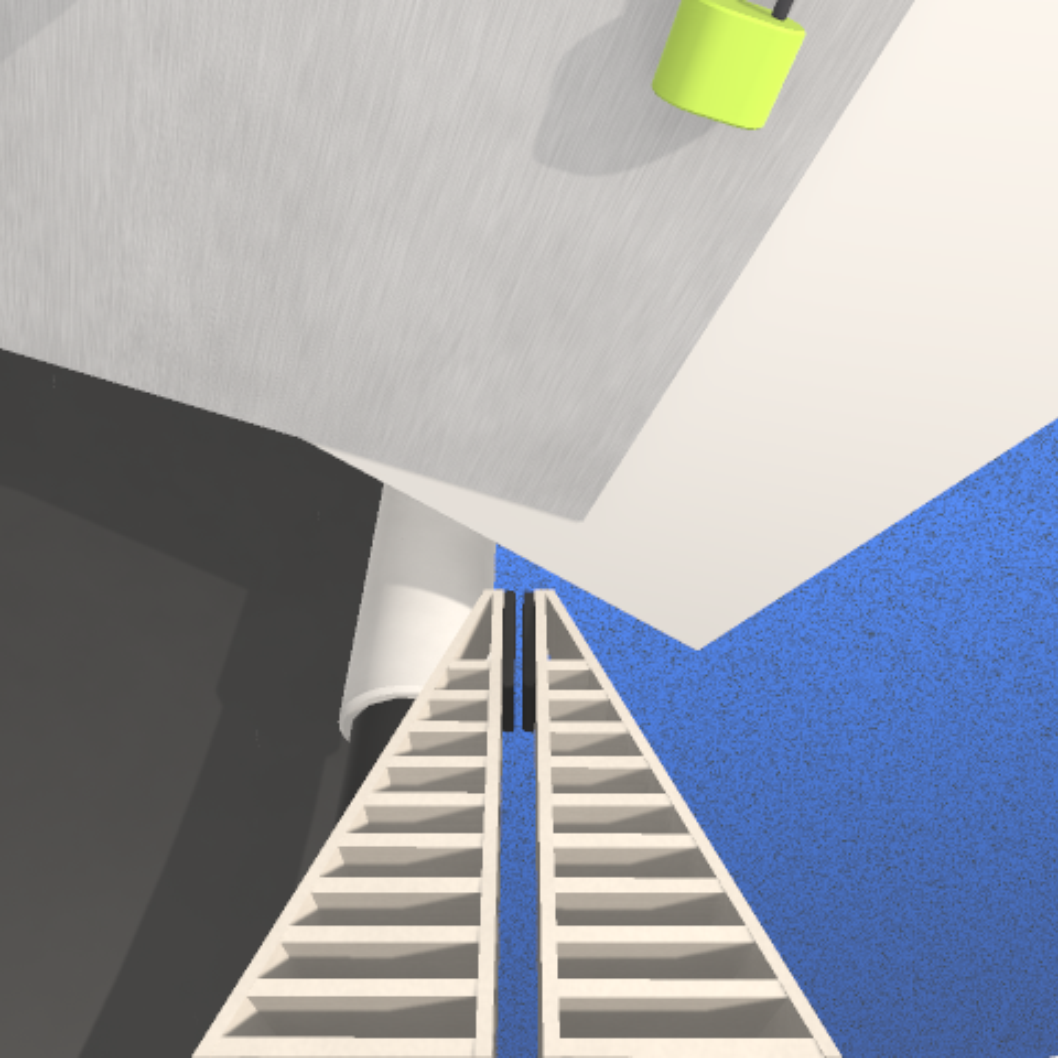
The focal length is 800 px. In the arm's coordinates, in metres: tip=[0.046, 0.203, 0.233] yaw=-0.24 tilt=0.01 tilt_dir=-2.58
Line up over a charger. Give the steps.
Charger: at (728, 60)
Spot straight below the gripper: (522, 203)
Gap right in the image: about 0.057 m
Gap up in the image: about 0.051 m
Image right, in the arm's axes = (cos(yaw), sin(yaw)) = (cos(-0.24), sin(-0.24)) = (0.971, -0.238)
Image up, in the arm's axes = (-sin(yaw), cos(yaw)) = (0.238, 0.971)
Move = gap right * image right + gap up * image up = 0.057 * (0.971, -0.238) + 0.051 * (0.238, 0.971) = (0.067, 0.036) m
Target = tip + move = (0.046, 0.203) + (0.067, 0.036) = (0.113, 0.239) m
Distance to move = sqrt(0.067^2 + 0.036^2) = 0.076 m
Lined up before moving (within 0.02 m)? 0.076 >= 0.02, so no
